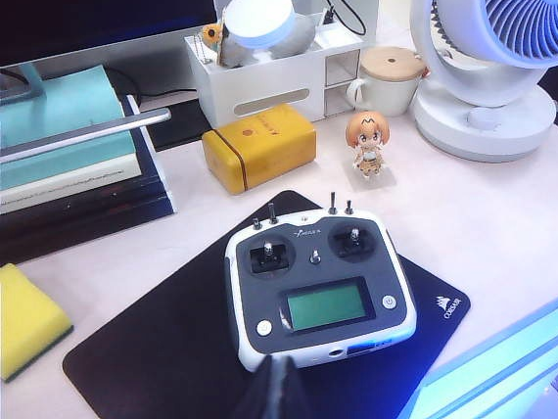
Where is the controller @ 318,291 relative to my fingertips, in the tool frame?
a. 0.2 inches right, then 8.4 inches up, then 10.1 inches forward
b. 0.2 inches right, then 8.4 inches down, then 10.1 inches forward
b.
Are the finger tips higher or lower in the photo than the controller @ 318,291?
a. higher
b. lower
b.
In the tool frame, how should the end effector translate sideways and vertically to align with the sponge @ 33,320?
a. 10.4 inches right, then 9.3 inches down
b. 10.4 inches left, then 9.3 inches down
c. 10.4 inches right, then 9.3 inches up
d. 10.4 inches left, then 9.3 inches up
b.
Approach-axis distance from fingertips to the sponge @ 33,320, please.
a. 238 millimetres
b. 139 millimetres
a.
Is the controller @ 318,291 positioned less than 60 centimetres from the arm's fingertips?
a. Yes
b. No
a.
